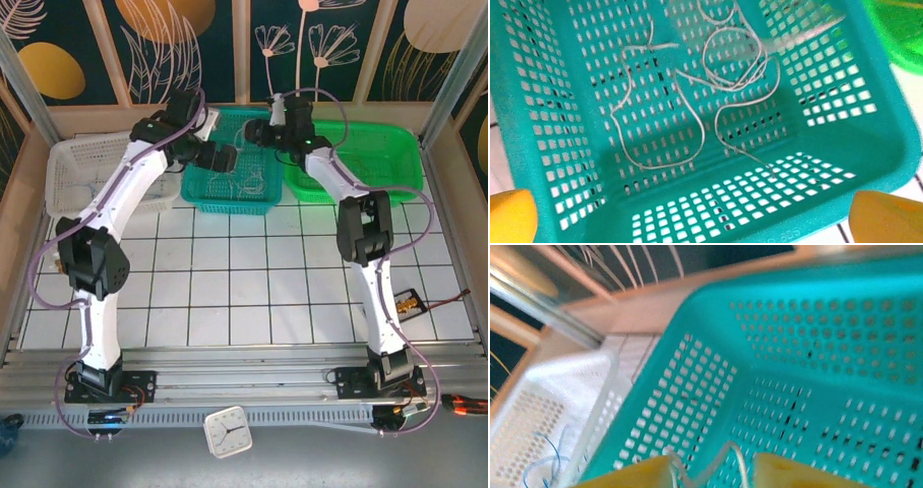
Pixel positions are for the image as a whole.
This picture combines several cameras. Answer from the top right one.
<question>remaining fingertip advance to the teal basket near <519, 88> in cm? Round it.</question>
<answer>roughly 12 centimeters</answer>
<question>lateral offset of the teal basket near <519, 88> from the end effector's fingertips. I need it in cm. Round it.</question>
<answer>left 11 centimeters</answer>
